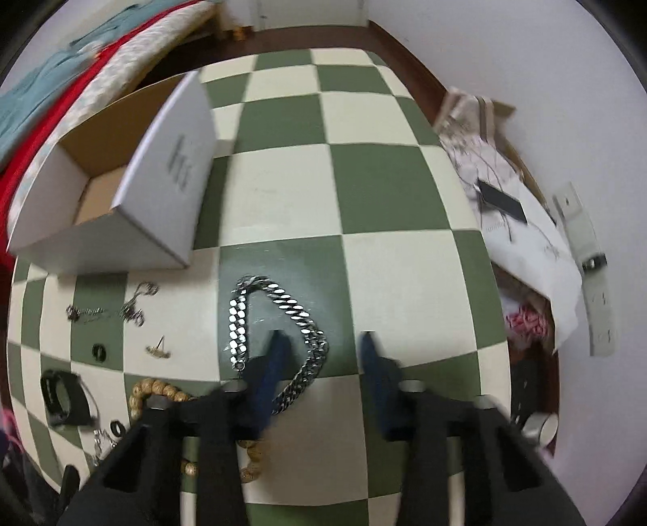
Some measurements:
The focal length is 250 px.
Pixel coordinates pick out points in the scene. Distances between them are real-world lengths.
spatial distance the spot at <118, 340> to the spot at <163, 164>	4.7 in.
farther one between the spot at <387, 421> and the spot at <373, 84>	The spot at <373, 84>.
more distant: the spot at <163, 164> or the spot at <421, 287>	The spot at <421, 287>.
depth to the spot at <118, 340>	4.8 in.
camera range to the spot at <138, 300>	5.2 in.
